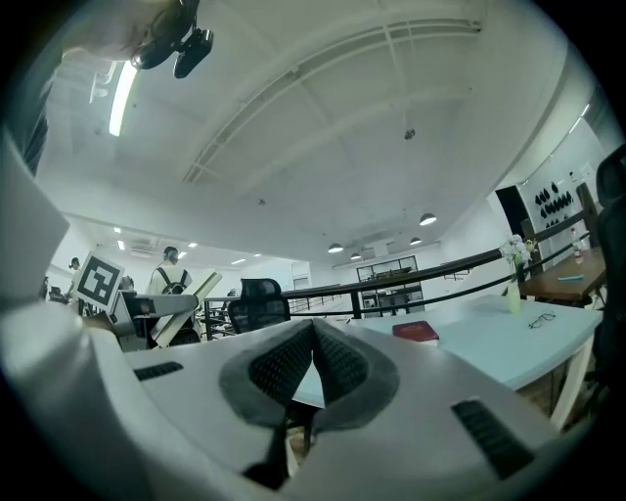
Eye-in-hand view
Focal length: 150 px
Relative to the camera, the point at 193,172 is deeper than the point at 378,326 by 143 cm.
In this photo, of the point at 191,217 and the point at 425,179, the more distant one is the point at 425,179.
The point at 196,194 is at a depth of 253 cm.
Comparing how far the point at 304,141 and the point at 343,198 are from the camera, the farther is the point at 343,198.
